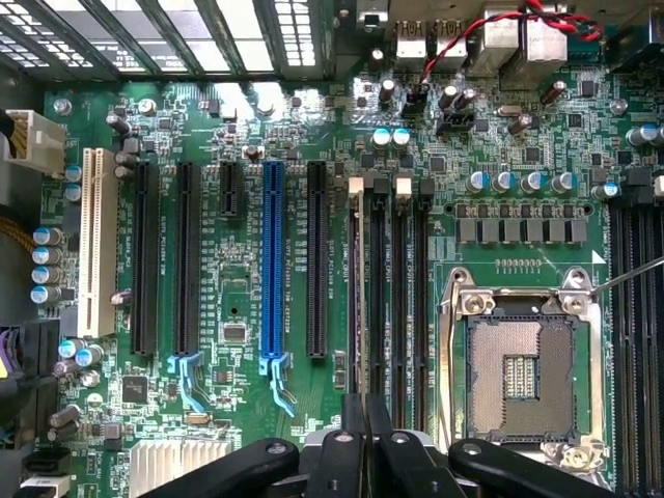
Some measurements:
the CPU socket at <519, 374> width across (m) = 0.050
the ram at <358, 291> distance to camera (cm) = 19.2
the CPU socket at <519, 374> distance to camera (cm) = 19.0
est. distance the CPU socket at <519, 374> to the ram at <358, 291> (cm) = 8.5
